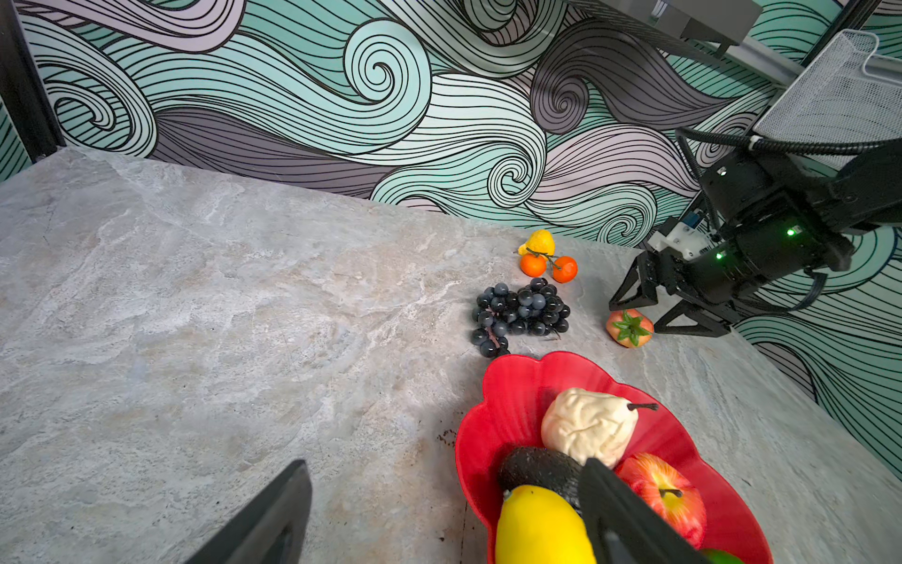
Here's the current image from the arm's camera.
[request] For alignment with the red scalloped fruit bowl located at (524, 382), is a rightward move of the end effector required? (yes/no)
[reply] yes
[request] Which one, up or down in the camera frame, makes the tool point straight at the dark avocado located at (546, 468)?
[reply] down
[request] What move do the gripper fingers need, in their own frame, to reach the lemon located at (543, 535)?
[reply] right by 5.5 cm; down by 11.0 cm; forward by 3.8 cm
[request] Tool tip moves 8.7 cm along its heading. Still short of the red scalloped fruit bowl located at (524, 382) afterwards? (yes/no)
[reply] yes
[request] How far must the jaws travel forward to reach the level of the dark avocado located at (546, 468)?
[reply] 9.5 cm
[request] Compute the lateral displacement of the dark avocado located at (546, 468) from the center of the fingertips.
[reply] right by 7.8 cm
